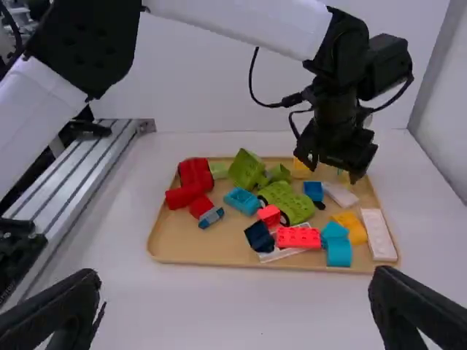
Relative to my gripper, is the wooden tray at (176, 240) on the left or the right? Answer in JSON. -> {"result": "left"}
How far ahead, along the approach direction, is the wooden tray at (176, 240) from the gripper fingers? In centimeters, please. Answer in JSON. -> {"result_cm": 30.0}
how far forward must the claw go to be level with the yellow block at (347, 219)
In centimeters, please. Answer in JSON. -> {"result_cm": 30.9}
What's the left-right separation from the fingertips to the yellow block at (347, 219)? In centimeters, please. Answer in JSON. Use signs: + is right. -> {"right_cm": 17.7}
